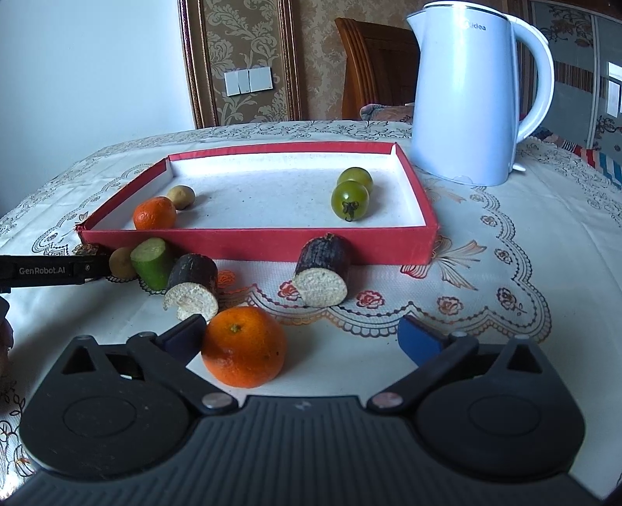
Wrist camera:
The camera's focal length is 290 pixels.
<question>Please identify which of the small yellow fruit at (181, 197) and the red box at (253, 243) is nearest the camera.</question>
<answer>The red box.</answer>
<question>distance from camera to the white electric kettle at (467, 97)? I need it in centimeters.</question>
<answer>27.1cm.</answer>
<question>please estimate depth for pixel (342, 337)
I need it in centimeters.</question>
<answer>16.0cm.</answer>
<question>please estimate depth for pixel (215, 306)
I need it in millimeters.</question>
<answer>172mm.</answer>
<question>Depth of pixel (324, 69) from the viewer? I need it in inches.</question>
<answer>42.6in.</answer>
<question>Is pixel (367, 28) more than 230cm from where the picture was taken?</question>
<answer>No.</answer>
